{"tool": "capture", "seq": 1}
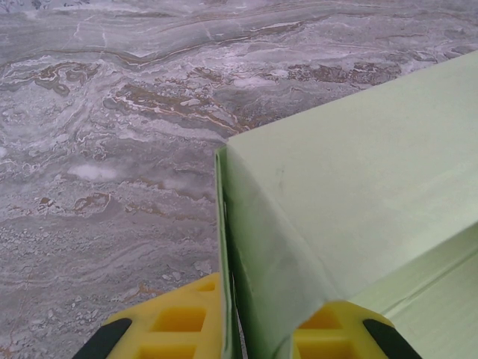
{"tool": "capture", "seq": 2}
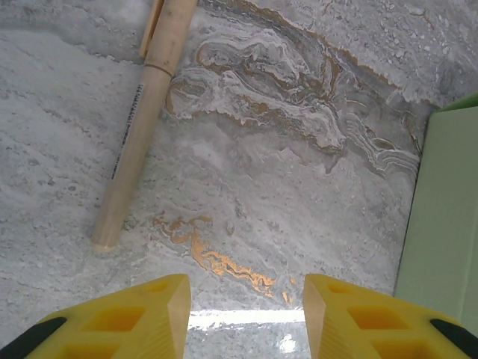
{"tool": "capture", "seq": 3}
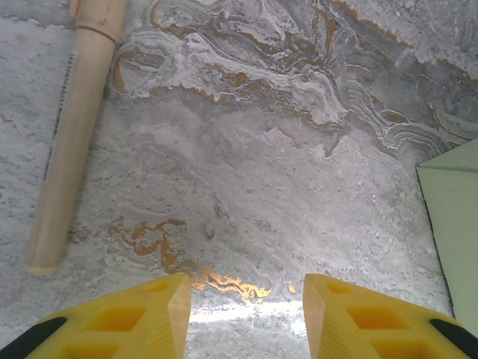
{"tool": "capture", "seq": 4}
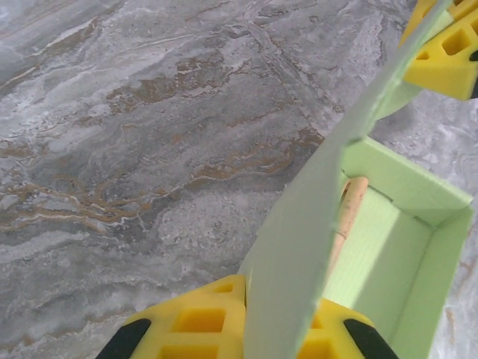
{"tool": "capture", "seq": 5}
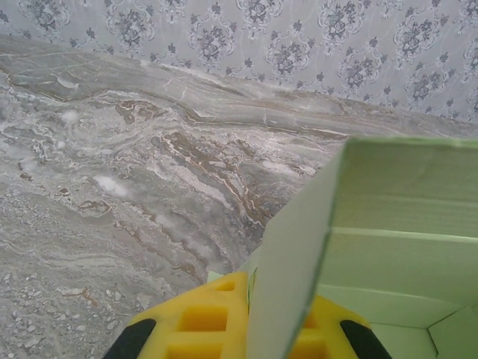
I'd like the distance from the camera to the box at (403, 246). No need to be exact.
112 mm

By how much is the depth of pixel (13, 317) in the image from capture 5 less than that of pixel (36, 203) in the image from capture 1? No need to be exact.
28 mm

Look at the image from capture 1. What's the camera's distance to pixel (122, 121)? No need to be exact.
232 mm

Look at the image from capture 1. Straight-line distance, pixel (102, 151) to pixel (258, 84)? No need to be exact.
146 mm

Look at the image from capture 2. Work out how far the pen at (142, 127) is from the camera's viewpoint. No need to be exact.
122 mm

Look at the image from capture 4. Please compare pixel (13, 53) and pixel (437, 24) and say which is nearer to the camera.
pixel (437, 24)

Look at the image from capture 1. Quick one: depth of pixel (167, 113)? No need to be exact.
241 mm

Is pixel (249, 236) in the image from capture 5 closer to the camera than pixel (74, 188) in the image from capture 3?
nope

